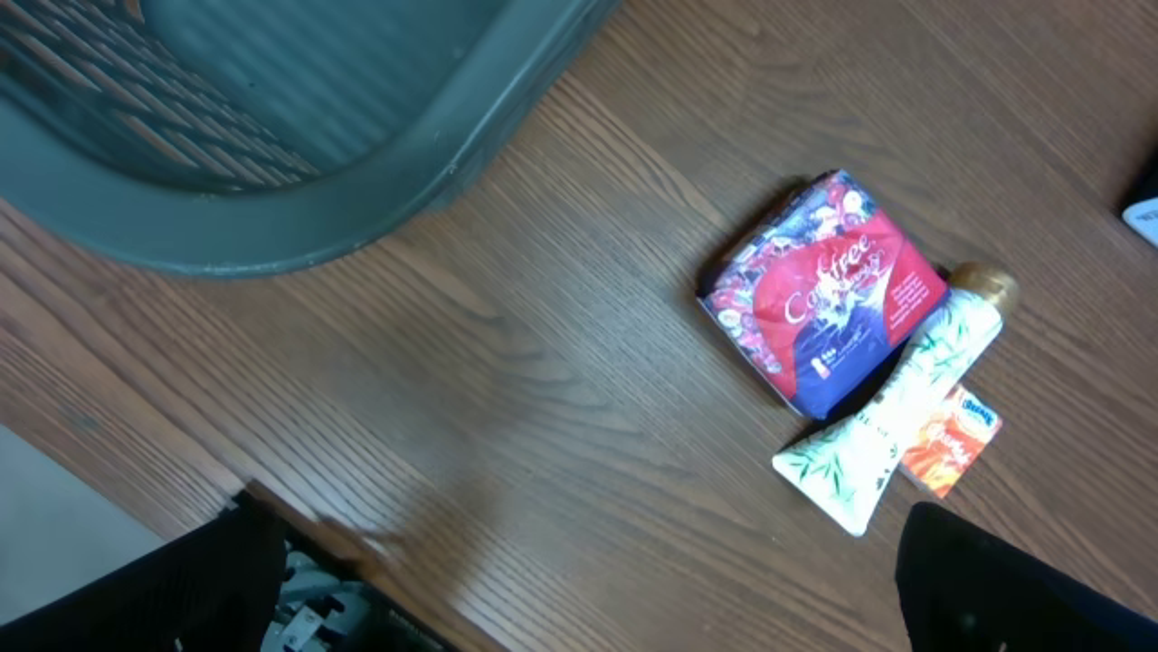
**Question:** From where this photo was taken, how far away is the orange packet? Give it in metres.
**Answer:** Approximately 0.425 meters.

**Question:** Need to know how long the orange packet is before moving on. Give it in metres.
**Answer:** Best guess, 0.075 meters.

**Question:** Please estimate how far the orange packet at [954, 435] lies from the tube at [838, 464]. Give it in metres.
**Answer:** Estimated: 0.098 meters.

